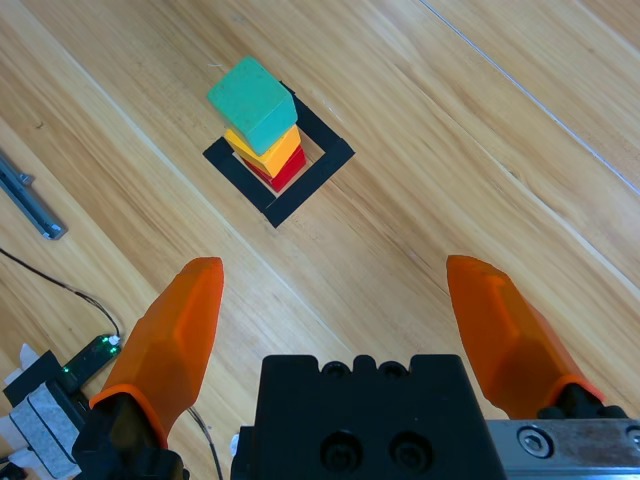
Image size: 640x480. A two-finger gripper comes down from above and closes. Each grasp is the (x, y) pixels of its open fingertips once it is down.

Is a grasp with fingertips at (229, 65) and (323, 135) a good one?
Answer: Yes

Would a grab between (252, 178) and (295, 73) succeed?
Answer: Yes

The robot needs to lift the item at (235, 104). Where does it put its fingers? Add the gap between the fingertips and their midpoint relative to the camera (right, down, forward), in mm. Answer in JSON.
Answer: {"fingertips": [[244, 162], [292, 87]], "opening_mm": 64, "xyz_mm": [-36, -88, 279]}

